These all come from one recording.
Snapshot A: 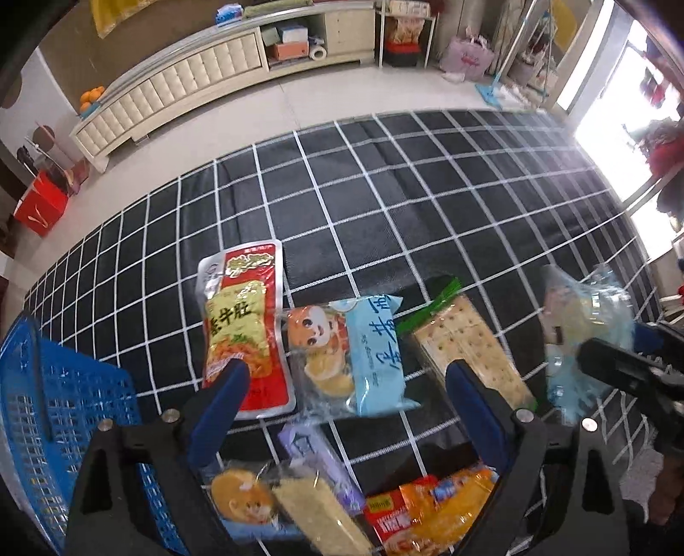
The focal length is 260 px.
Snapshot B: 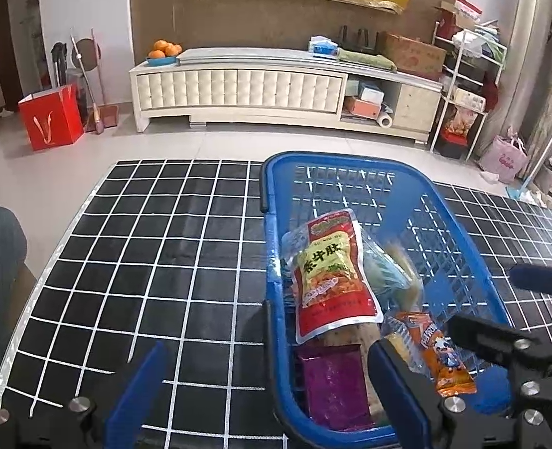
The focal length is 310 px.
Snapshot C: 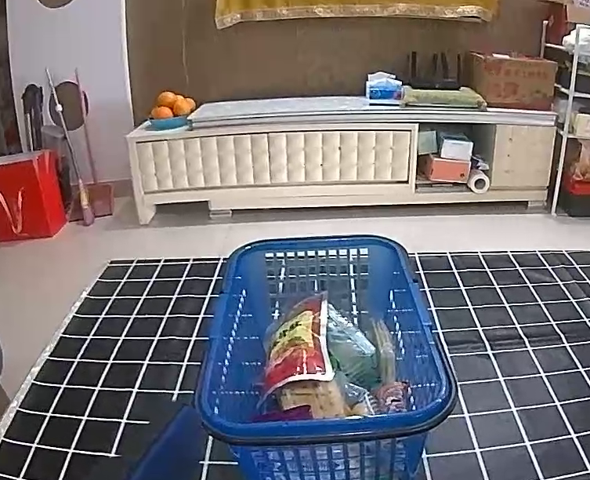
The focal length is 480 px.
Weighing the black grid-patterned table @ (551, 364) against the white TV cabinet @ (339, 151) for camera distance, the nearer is the black grid-patterned table.
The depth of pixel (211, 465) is 407 millimeters.
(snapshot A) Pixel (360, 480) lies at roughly 157 millimeters from the camera.
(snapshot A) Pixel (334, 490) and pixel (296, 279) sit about 162 millimeters from each other.
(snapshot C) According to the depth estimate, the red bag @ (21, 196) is 1865 millimeters from the camera.
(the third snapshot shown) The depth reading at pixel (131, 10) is 1945 millimeters.
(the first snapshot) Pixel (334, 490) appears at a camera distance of 133 millimeters.
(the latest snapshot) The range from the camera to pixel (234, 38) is 1975 millimeters.
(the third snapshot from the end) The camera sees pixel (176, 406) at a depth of 175 millimeters.
